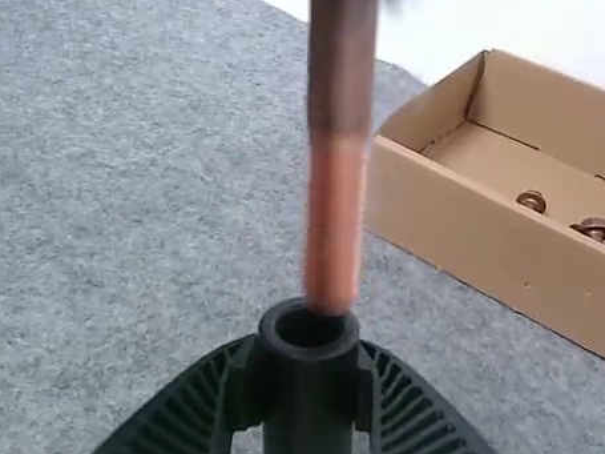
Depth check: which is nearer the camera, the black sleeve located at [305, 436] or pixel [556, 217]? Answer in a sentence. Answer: That would be the black sleeve located at [305, 436].
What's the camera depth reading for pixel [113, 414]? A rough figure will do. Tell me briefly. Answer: Maybe 28 centimetres.
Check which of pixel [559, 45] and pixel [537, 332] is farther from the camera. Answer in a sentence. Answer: That's pixel [559, 45].
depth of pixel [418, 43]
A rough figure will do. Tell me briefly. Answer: 55 centimetres.
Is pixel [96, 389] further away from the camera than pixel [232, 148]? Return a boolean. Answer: False
